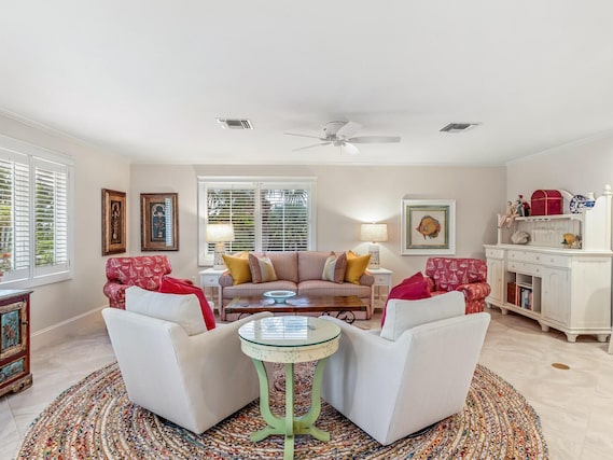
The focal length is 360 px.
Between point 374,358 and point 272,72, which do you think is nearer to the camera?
point 374,358

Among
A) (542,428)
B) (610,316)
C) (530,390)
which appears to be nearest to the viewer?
(542,428)

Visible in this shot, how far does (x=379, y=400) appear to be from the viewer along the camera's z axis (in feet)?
6.91

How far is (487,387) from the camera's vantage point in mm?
2965

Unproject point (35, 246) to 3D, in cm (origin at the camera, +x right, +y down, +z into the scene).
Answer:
(-294, 17, 387)

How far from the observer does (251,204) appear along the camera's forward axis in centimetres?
599

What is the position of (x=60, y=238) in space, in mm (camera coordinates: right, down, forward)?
(-2956, 103, 4300)

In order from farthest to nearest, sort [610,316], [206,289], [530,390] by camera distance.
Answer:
[206,289] > [610,316] > [530,390]

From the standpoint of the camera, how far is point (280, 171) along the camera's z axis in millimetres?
5980

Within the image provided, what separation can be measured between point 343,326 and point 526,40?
6.87ft

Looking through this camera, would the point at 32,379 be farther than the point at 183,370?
Yes

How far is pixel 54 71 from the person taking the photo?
2.56 metres

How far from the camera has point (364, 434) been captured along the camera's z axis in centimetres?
228

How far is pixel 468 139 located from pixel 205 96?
126 inches

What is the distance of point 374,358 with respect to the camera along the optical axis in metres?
2.13

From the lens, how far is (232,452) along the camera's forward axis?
2.11 m

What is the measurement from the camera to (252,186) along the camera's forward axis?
5.98 meters

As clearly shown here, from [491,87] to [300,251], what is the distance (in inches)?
147

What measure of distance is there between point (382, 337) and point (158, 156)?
4664 mm

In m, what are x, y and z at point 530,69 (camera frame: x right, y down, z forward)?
(1.56, -1.12, 2.47)

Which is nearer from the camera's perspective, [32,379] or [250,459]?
[250,459]

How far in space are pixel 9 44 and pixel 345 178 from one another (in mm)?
4561

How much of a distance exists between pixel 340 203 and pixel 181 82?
145 inches
